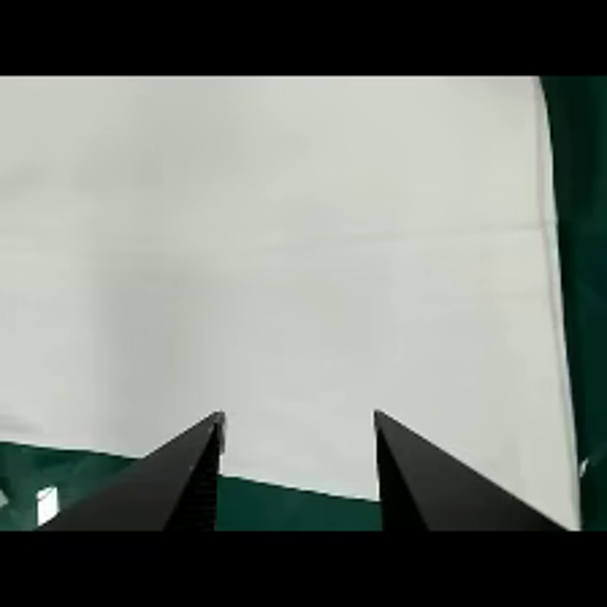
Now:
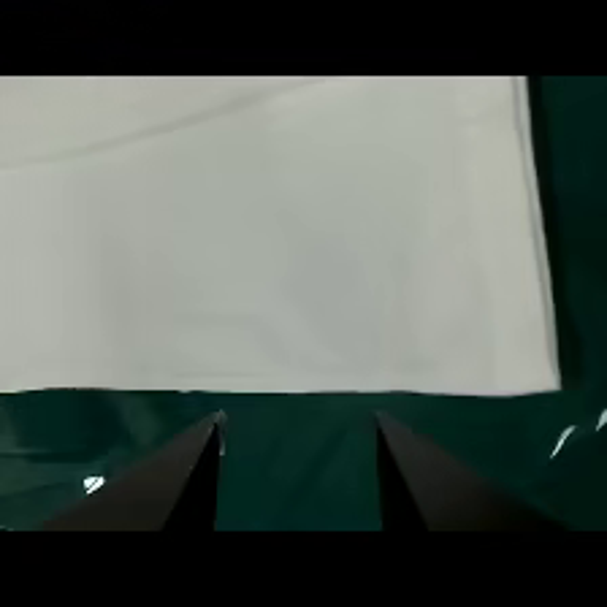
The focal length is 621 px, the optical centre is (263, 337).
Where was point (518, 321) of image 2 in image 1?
[539, 468]
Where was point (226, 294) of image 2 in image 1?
[277, 398]
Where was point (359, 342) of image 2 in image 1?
hidden
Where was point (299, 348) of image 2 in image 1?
[339, 456]
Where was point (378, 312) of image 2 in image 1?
hidden
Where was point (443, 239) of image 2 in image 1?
[481, 391]
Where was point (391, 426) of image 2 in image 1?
on the gripper
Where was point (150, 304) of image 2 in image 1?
[203, 394]
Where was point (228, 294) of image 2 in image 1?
[279, 399]
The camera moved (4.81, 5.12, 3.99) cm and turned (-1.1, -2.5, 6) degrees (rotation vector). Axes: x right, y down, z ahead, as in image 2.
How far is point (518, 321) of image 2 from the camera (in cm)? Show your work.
Same point in image 1: (539, 468)
Lens distortion: small
With the camera's turn undone = (539, 468) rotated by (1.1, 2.5, -6) degrees = (583, 427)
Parallax in y = 427 − 321 = 106 px
Pixels from centre = 427 − 337 = 90 px
Depth = (focal length × move down − pixels from centre × move ahead) ÷ parallax = (621 × 5.12 − 90 × 3.99) ÷ 106 = (3179.52 − 359.1) ÷ 106 = 2820.42 ÷ 106 = 26.6 cm
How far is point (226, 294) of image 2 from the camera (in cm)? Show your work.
Same point in image 1: (277, 398)
Lens distortion: small
With the camera's turn undone = (277, 398) rotated by (1.1, 2.5, -6) degrees = (310, 383)
Parallax in y = 383 − 294 = 89 px
Pixels from centre = 383 − 337 = 46 px
Depth = (focal length × move down − pixels from centre × move ahead) ÷ parallax = (621 × 5.12 − 46 × 3.99) ÷ 89 = (3179.52 − 183.54) ÷ 89 = 2995.98 ÷ 89 = 33.7 cm
